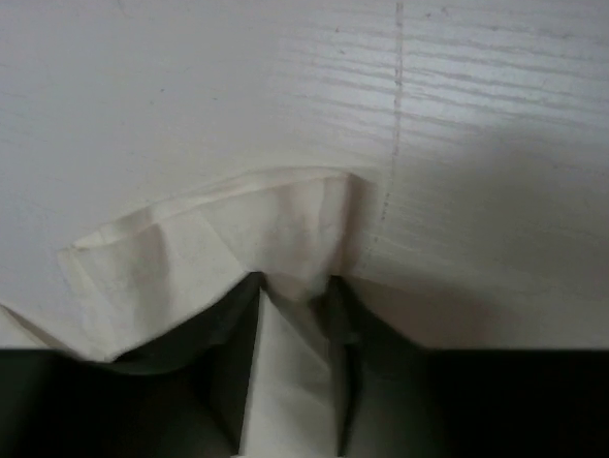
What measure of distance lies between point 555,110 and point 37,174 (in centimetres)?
21.9

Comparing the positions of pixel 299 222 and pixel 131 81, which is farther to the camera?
pixel 131 81

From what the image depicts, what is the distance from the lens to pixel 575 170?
111 mm

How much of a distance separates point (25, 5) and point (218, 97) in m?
0.11

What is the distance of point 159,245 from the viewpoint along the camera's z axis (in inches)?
6.72

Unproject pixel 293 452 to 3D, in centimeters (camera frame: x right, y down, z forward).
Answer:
(-0.5, 9.4, 16.7)

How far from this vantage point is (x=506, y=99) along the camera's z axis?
0.11 meters

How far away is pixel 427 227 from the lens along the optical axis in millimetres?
129

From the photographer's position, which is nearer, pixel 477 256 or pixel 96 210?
pixel 477 256

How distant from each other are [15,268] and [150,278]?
99 mm

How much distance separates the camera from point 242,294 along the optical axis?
0.12m

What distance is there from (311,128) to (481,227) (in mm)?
64

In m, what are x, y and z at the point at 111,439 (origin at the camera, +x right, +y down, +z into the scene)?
(-0.021, 0.023, 0.044)

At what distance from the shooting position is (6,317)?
0.759 feet

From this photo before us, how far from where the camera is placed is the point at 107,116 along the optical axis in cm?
17.4

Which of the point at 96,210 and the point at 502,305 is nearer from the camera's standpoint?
the point at 502,305

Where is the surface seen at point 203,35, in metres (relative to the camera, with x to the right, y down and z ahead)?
(-0.037, -0.071, 0.149)

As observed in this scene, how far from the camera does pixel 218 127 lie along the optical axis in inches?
6.04

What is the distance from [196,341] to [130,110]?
122 mm

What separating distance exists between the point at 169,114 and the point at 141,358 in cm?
11.4

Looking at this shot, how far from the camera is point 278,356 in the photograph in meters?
0.16

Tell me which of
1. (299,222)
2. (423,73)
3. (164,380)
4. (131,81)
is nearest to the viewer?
(164,380)

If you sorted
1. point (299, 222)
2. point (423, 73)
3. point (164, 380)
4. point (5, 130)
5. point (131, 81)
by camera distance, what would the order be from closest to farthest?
1. point (164, 380)
2. point (423, 73)
3. point (299, 222)
4. point (131, 81)
5. point (5, 130)
